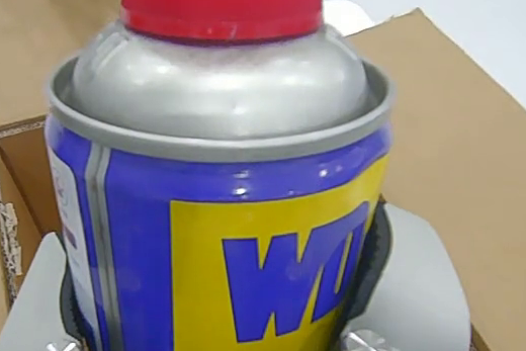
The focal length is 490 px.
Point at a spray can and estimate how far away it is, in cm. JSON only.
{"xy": [217, 137], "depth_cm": 7.0}
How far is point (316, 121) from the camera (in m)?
0.073
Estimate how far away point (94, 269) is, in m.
0.087
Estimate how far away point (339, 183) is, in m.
0.074
